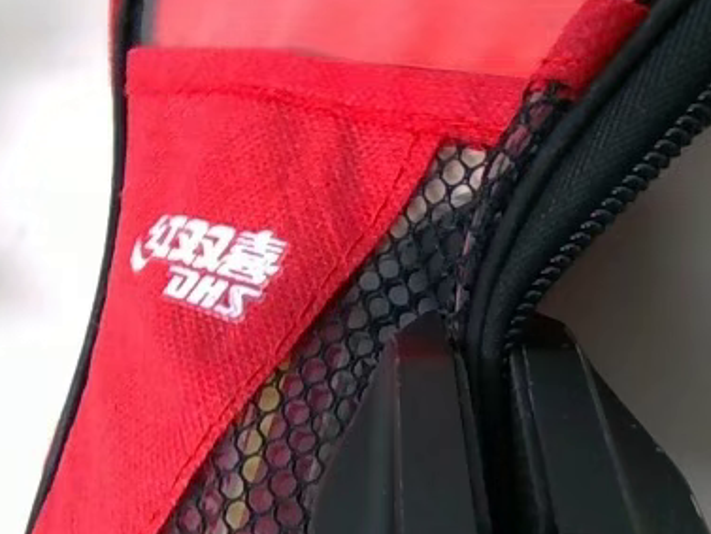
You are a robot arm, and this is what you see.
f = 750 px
Which has the larger distance to the camera, the surface at 240,40 or the surface at 653,474?

the surface at 240,40

How far is the surface at 653,474 located from the surface at 240,40? Roughly is fine.

113 mm

Depth-wise, the surface at 51,468 or the surface at 372,208: which comes first?

the surface at 372,208

I want to know how far the surface at 283,33 is from the camera. Roughly is fine.

138 mm

How far back from the lens is the surface at 46,291? Roughly is fine.

192 mm

